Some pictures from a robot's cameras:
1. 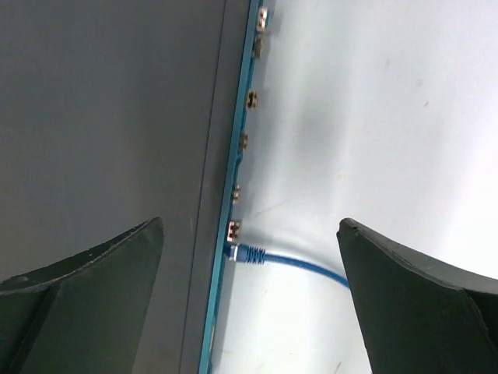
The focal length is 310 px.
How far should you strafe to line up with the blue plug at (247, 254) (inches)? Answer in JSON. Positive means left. {"left_in": 0.1}
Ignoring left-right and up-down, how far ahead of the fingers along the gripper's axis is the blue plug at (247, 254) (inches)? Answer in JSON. {"answer_in": 1.3}
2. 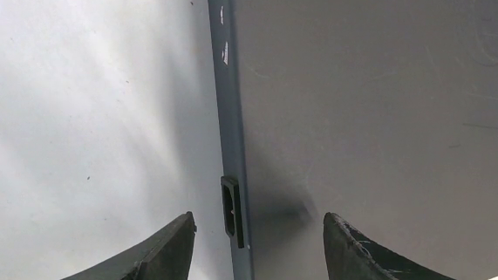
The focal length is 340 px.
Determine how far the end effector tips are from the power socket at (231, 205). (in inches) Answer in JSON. {"answer_in": 0.8}
